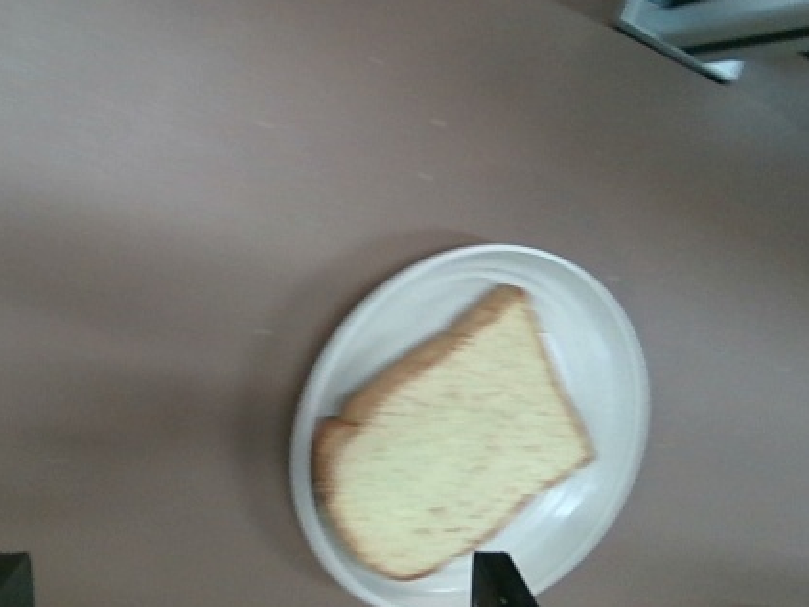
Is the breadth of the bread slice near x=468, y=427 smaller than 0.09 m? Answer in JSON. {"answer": false}
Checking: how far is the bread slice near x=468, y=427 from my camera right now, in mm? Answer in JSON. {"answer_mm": 371}
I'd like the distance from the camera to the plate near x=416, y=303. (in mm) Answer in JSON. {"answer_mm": 368}
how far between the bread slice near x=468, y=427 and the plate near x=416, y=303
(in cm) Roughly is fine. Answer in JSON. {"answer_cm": 7}
